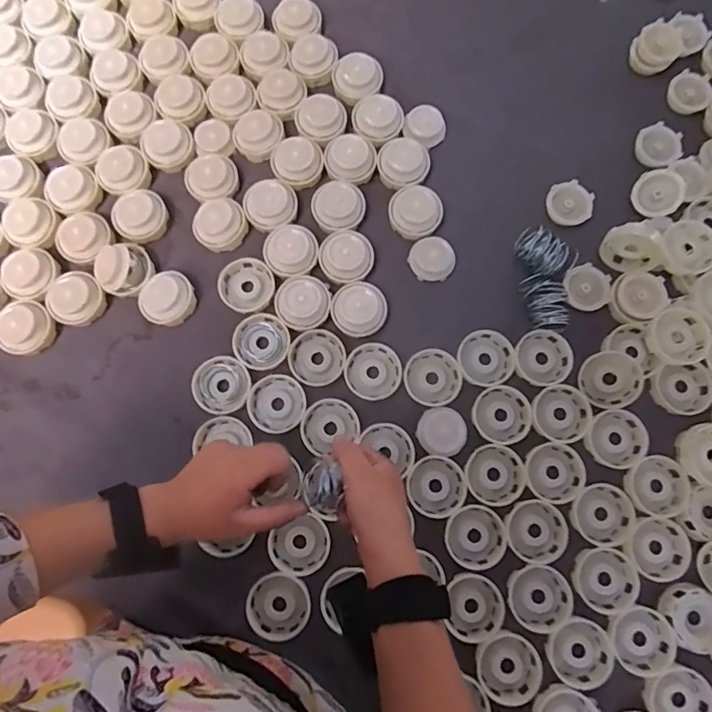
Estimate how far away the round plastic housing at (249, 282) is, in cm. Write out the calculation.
Edge pixels: (217, 285), (275, 285)
True size ~ 6.8 cm
Apparent size = 275 - 217 = 58 px
Focal length ~ 480 px
Depth = focal length * true size / apparent size = 480 * 6.8 / 58 = 56.3 cm
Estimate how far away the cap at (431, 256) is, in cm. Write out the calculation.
Edge pixels: (406, 259), (456, 259)
True size ~ 5.7 cm
Apparent size = 456 - 406 = 50 px
Depth = focal length * true size / apparent size = 480 * 5.7 / 50 = 54.7 cm
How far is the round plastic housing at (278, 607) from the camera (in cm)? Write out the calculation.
Edge pixels: (278, 571), (278, 642)
True size ~ 7.3 cm
Apparent size = 642 - 571 = 71 px
Depth = focal length * true size / apparent size = 480 * 7.3 / 71 = 49.4 cm
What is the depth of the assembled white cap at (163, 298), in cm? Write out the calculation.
Edge pixels: (137, 298), (196, 298)
True size ~ 6.7 cm
Apparent size = 196 - 137 = 59 px
Depth = focal length * true size / apparent size = 480 * 6.7 / 59 = 54.5 cm
